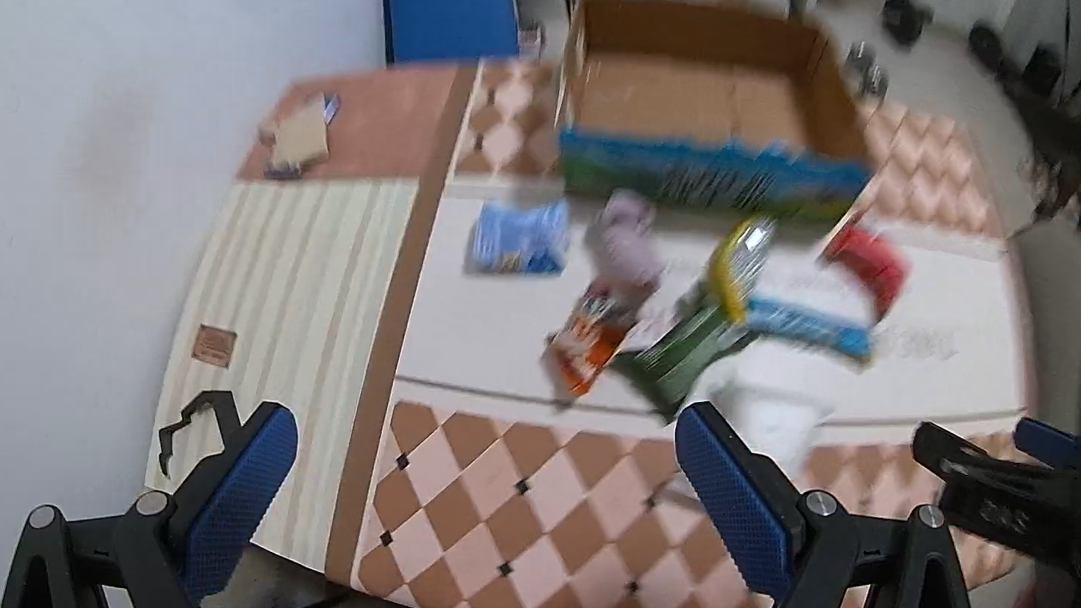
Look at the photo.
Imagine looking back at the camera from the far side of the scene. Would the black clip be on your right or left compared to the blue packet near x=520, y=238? right
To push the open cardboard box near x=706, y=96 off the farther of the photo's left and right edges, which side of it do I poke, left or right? right
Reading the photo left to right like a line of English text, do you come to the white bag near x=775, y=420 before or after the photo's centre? after
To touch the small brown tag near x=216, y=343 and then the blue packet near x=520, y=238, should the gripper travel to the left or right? right
